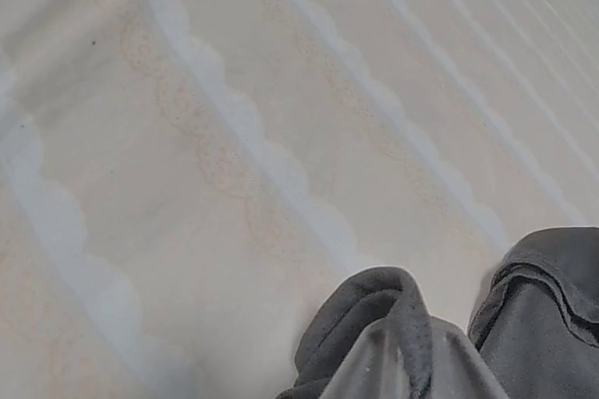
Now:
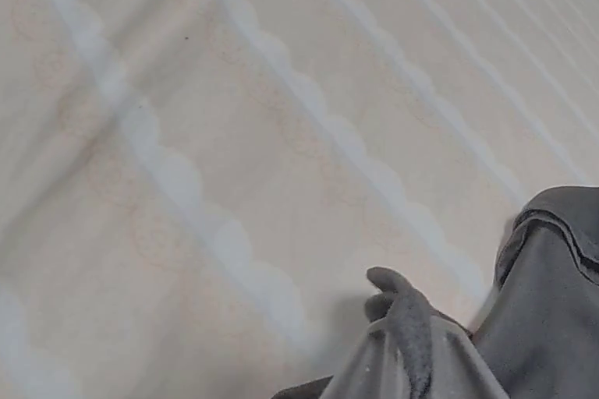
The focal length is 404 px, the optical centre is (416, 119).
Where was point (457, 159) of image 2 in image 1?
[426, 198]
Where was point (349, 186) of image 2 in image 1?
[282, 236]
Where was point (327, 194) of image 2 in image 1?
[251, 246]
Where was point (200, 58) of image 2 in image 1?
[106, 68]
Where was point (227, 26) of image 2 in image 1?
[147, 30]
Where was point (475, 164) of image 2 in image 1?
[448, 205]
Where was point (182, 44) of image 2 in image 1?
[87, 49]
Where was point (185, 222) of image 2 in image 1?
[60, 279]
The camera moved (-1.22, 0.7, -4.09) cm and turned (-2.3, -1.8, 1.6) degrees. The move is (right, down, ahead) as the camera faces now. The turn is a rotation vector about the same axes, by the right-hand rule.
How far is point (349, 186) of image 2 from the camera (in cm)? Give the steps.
Match in image 1: (282, 236)
Lens distortion: too large to triangulate
Estimated depth ≈ 18.1 cm
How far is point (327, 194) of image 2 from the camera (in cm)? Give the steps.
Match in image 1: (251, 246)
Lens distortion: too large to triangulate
Estimated depth ≈ 17.2 cm
